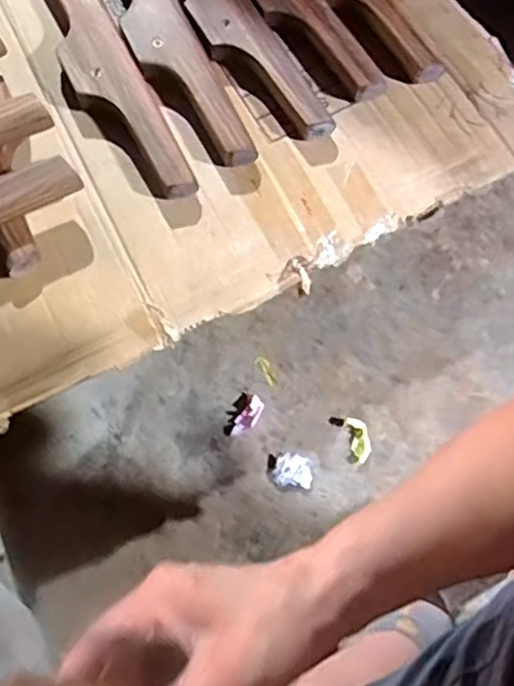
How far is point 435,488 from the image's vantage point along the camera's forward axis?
38.6cm

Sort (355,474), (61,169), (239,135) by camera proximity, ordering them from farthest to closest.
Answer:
1. (355,474)
2. (239,135)
3. (61,169)

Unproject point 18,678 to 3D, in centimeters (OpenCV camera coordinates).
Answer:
(-10.7, 14.8, 30.4)

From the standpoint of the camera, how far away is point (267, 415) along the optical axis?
0.93 m

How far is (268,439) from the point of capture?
3.039ft

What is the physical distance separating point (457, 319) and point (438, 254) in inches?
4.17

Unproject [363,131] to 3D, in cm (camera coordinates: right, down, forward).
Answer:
(14.9, -29.6, 87.8)

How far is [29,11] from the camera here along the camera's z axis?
2.954ft

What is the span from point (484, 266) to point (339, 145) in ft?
1.10

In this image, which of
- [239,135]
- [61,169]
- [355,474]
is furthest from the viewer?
[355,474]

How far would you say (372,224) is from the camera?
2.733 feet

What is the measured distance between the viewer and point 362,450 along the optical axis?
36.55 inches

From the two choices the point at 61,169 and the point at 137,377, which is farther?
the point at 137,377

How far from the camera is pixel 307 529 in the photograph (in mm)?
896

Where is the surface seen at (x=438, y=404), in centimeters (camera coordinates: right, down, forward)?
(25.6, 8.3, 95.8)

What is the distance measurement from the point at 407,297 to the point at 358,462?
0.26 meters

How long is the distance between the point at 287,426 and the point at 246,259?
0.839 feet

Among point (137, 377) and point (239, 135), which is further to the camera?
point (137, 377)

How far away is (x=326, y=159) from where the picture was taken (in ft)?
2.84

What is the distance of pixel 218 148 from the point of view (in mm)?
842

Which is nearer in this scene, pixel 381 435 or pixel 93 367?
pixel 93 367

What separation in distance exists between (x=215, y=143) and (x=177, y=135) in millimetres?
54

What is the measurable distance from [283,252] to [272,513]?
13.76 inches
